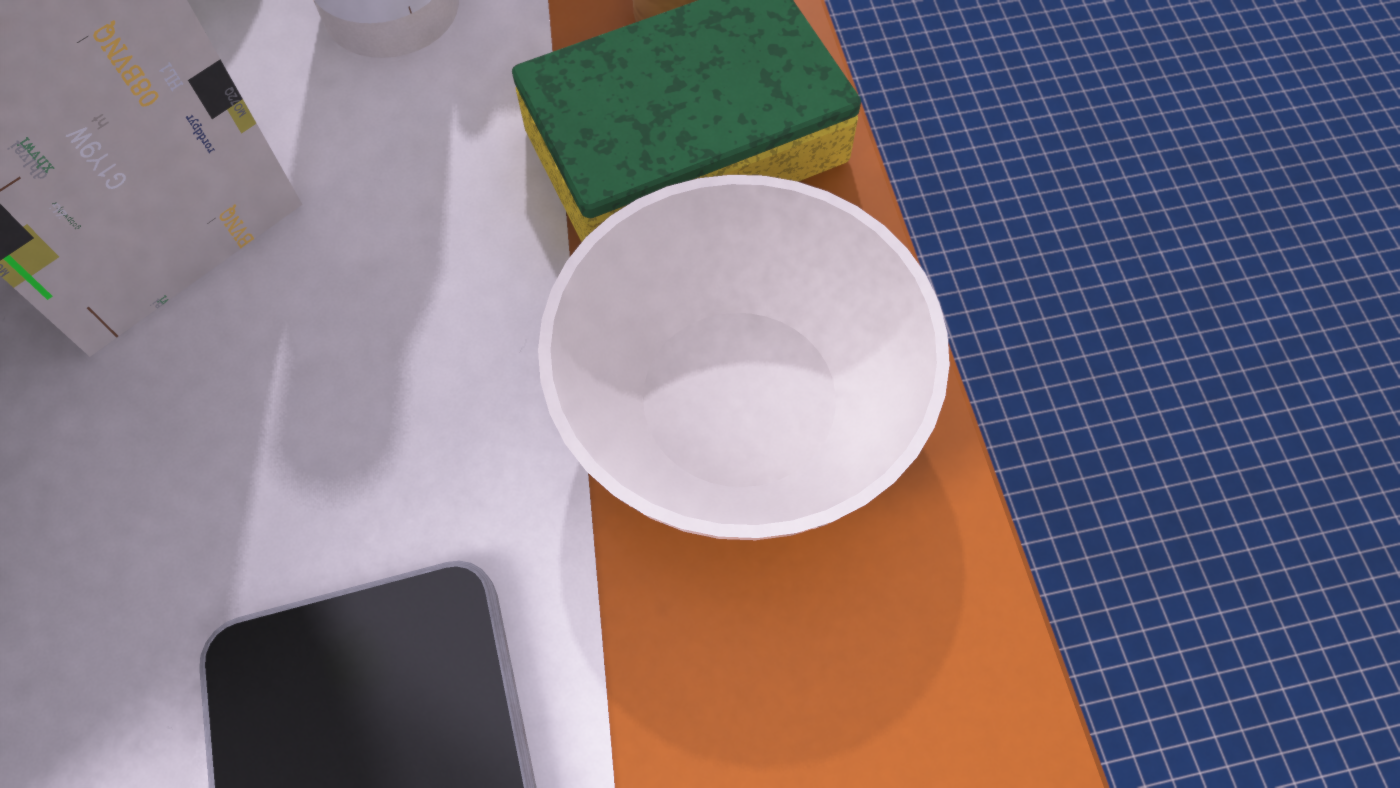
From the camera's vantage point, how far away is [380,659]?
255 mm

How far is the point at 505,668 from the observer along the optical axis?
0.25m

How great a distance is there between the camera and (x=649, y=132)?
0.30m

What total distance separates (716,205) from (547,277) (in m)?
0.06

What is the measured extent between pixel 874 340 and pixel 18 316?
0.24m

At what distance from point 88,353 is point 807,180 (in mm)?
209

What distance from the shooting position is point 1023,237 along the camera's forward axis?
3.958ft

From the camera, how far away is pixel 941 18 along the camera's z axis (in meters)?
1.35

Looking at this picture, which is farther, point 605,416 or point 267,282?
point 267,282

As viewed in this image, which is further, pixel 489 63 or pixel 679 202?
pixel 489 63

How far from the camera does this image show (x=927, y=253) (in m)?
1.20

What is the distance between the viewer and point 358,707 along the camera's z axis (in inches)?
9.84

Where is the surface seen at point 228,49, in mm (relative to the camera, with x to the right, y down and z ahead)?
(-152, -111, 347)

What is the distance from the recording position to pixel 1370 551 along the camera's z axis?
3.441 feet

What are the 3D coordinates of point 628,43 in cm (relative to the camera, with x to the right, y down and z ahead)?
(-2.1, -10.1, 31.1)

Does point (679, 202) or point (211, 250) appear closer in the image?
point (679, 202)

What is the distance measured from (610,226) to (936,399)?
93 mm

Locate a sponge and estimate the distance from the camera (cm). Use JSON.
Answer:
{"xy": [686, 104], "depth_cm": 30.2}
